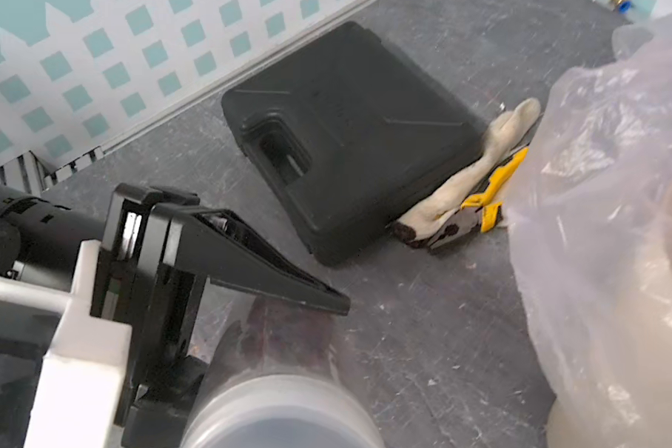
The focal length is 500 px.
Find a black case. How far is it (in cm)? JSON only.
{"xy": [354, 135], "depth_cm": 49.3}
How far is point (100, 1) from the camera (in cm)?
61.7
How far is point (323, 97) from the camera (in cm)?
52.8
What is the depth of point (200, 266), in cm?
19.7
